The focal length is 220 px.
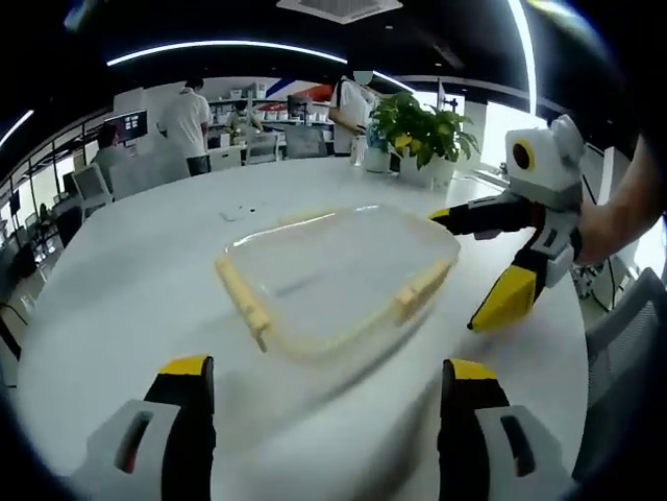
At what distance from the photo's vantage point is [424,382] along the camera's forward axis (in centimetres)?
13.3

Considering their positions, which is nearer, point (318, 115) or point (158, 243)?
point (158, 243)

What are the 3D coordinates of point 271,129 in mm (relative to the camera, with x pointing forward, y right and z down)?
(4271, -1343, -2879)

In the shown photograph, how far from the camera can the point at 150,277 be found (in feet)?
0.687

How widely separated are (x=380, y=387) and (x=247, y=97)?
544.2 cm

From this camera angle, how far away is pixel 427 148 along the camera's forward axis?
0.570m

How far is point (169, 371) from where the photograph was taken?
0.070 meters

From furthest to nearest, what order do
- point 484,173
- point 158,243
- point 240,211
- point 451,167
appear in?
point 484,173, point 451,167, point 240,211, point 158,243

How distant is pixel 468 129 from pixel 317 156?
4065mm

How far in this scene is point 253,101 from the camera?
381.2 cm

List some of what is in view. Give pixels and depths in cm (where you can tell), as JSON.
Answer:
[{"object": "white table", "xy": [115, 313]}, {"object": "clear plastic container", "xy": [336, 273]}, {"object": "potted plant", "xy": [419, 123], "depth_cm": 55.2}]

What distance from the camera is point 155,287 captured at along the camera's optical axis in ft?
0.642

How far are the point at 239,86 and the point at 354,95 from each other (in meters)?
4.114

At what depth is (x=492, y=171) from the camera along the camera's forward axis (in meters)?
3.575

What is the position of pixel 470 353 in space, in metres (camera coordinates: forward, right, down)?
(0.152, 0.122, 0.083)

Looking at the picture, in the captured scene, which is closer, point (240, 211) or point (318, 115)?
point (240, 211)

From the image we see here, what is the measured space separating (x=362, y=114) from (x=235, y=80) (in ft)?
13.938

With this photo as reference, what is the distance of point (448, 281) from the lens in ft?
0.788
